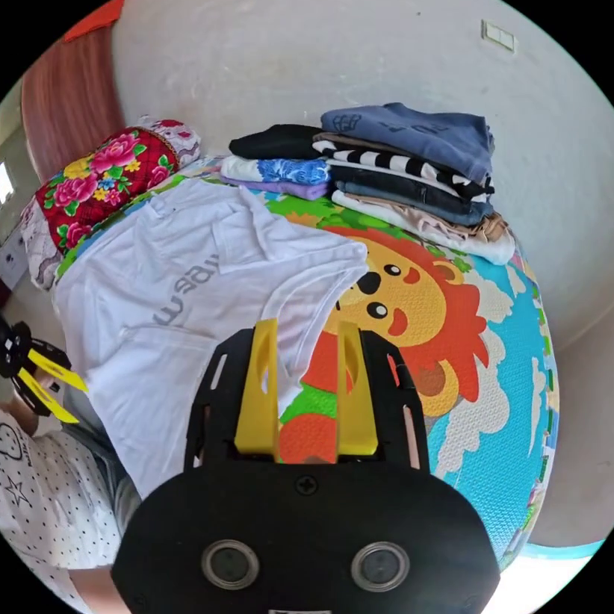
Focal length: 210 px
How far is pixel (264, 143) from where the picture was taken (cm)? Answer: 75.6
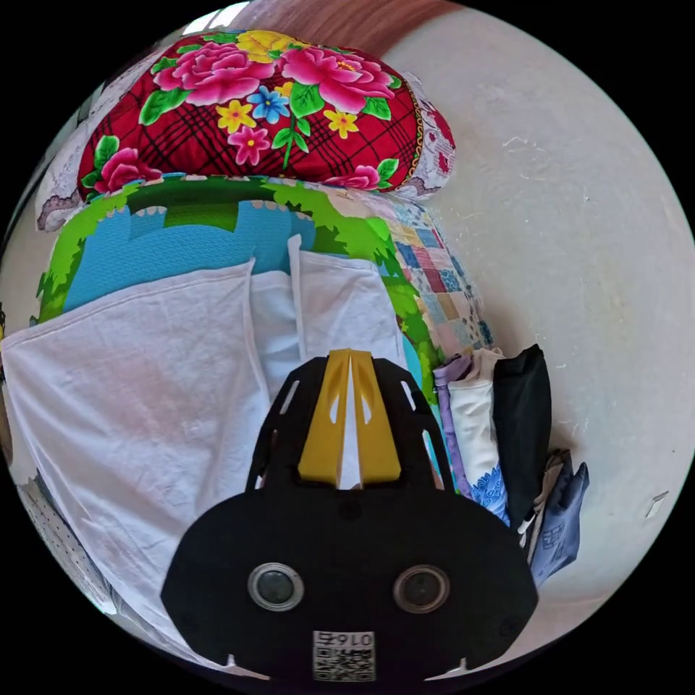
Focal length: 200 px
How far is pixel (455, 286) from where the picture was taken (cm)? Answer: 72.4
